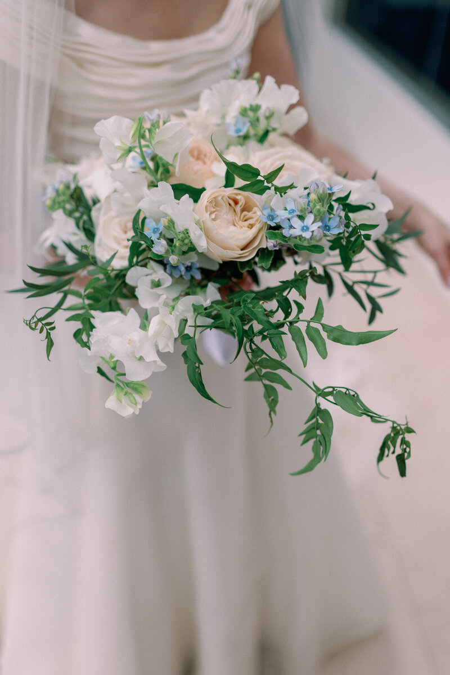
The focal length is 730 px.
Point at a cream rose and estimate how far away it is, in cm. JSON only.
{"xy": [289, 161], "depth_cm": 78.5}
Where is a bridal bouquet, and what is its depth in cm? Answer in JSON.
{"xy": [212, 250], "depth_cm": 72.7}
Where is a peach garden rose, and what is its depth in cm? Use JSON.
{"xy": [230, 224], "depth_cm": 72.6}
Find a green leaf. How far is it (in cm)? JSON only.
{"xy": [354, 336], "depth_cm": 66.1}
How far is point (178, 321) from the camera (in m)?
0.719
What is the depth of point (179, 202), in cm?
69.9
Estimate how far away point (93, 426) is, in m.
1.018
